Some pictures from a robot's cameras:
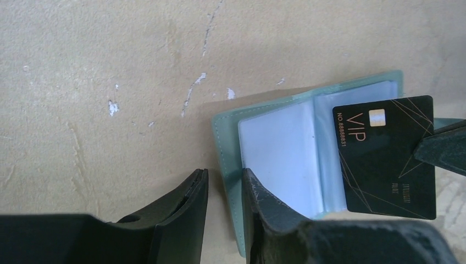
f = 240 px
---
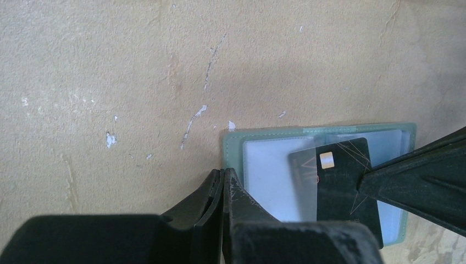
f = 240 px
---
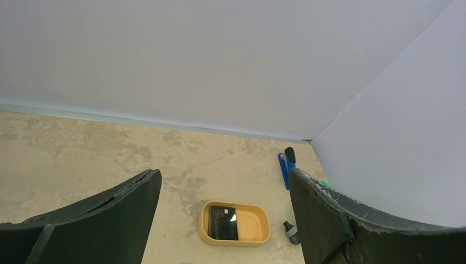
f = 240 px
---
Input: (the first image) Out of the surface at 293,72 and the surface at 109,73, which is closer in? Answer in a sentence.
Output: Between the surface at 109,73 and the surface at 293,72, the nearer to the camera turns out to be the surface at 109,73.
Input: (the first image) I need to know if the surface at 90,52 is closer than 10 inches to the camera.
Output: yes
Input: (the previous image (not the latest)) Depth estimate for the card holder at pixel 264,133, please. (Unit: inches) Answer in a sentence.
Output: The camera is separated from the card holder at pixel 264,133 by 6.3 inches.
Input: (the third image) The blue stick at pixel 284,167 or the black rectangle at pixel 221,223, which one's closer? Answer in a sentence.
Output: For the black rectangle at pixel 221,223 versus the blue stick at pixel 284,167, closer to the camera is the black rectangle.
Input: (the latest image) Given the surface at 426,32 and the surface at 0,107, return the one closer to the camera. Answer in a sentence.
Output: Of the surface at 0,107 and the surface at 426,32, the one nearer the lens is the surface at 0,107.
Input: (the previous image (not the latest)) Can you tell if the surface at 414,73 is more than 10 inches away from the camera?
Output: no
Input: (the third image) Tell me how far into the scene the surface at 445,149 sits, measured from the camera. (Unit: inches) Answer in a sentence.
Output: The camera sees the surface at 445,149 at a depth of 24.6 inches.
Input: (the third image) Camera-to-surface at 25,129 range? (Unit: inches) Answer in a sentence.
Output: The z-distance from the camera to the surface at 25,129 is 22.7 inches.
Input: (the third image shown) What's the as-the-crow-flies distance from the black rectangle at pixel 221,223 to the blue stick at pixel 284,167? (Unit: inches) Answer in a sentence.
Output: The blue stick at pixel 284,167 lies at a distance from the black rectangle at pixel 221,223 of about 13.4 inches.
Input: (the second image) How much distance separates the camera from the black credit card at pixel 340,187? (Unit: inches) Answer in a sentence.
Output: In camera coordinates, the black credit card at pixel 340,187 has a depth of 6.5 inches.
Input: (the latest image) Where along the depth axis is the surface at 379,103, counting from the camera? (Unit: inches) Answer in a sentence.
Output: Measured from the camera, the surface at 379,103 is 31.6 inches away.
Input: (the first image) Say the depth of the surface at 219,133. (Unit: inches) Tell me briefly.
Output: The surface at 219,133 is at a depth of 6.1 inches.
